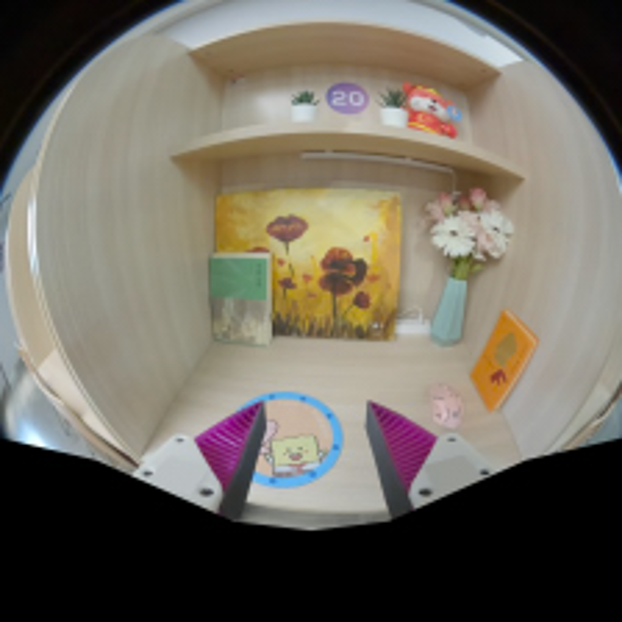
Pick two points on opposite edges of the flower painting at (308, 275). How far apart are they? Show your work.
Physical size ≈ 38.2 cm
Edge pixels: (308, 190), (308, 334)
Size in the image = 334 - 190 = 144 px
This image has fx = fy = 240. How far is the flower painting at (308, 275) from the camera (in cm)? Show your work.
Depth = focal length × physical size / size in the image = 240 × 38.2 / 144 = 63.7 cm
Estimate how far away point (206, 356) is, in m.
0.60
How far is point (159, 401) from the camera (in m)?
0.40
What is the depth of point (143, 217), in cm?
32.9
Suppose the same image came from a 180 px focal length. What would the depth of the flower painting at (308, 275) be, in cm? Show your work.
Depth = focal length × physical size / size in the image = 180 × 38.2 / 144 = 47.8 cm
